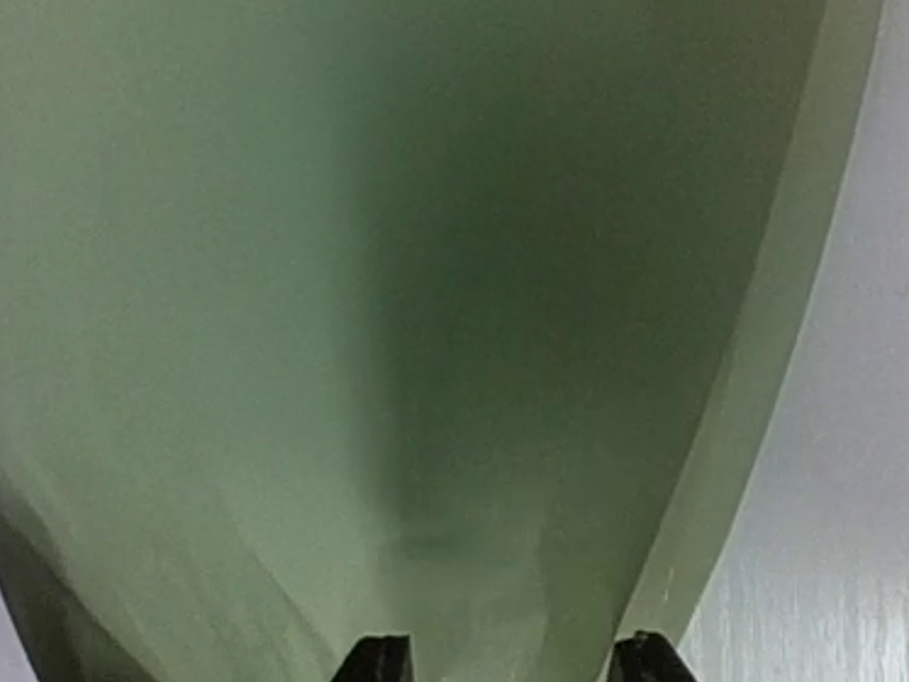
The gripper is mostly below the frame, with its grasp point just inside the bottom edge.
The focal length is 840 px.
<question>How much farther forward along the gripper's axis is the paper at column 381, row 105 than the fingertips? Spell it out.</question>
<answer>Ten centimetres.</answer>
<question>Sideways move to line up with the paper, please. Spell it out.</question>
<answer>Left three centimetres.</answer>
